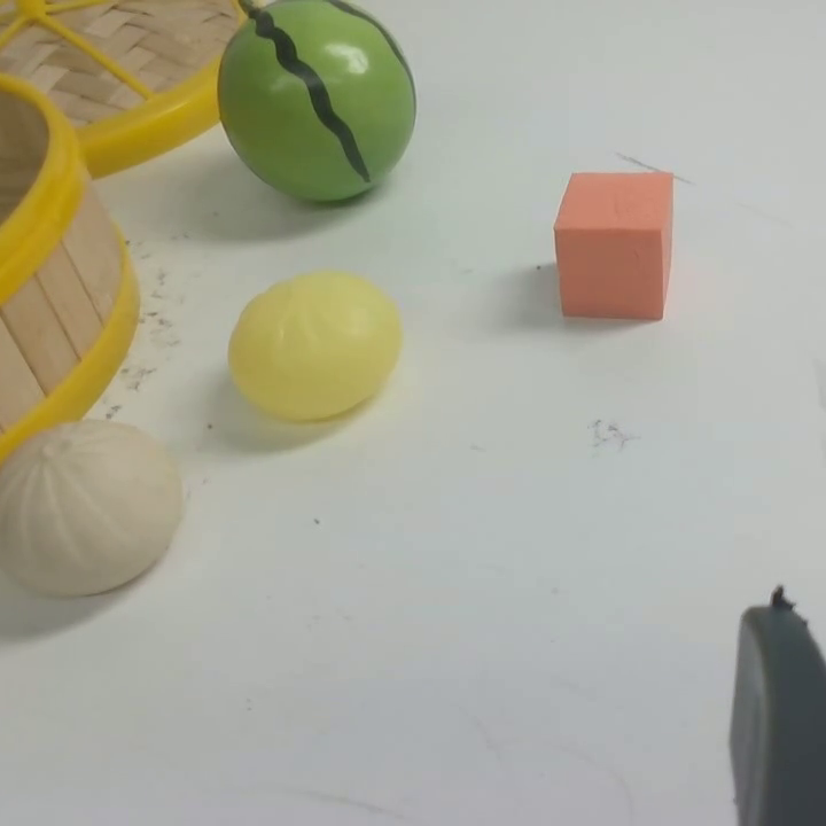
### Hooking the woven lid and towing it rightward across the picture would take it which way, away from the centre or toward the centre?
a. toward the centre b. away from the centre
a.

### Plotting raw top-origin pixel (x, y) centers on a standard y-up chart, which point sits nearer the chart's top, the green watermelon ball or the yellow bun?
a. the yellow bun b. the green watermelon ball
a.

### If the rule is 'grab the woven lid unless it is farther from the camera than the yellow bun', should the woven lid be grabbed?
a. yes b. no
b.

### If the gripper were directly over the orange cube seen at [614, 221] but should be over the woven lid, which way should it shift to correct the error, left or right?
a. left b. right
a.

### If a sonar at the camera pinged, whose echo would come back first, the yellow bun or the woven lid?
a. the woven lid b. the yellow bun
b.

### Seen from the camera, which direction should I sweep my arm to get from the yellow bun over to the orange cube seen at [614, 221]: right or left?
a. left b. right
b.

